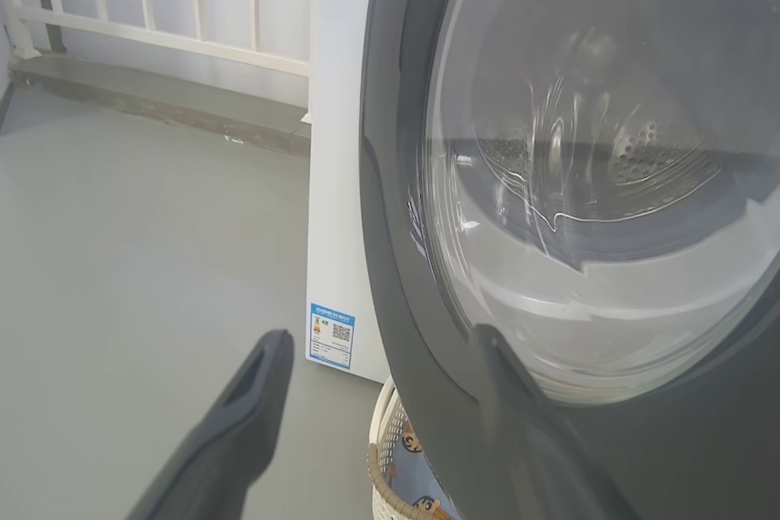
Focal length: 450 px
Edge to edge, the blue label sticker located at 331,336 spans 3 inches.
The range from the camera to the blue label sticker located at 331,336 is 25 inches.
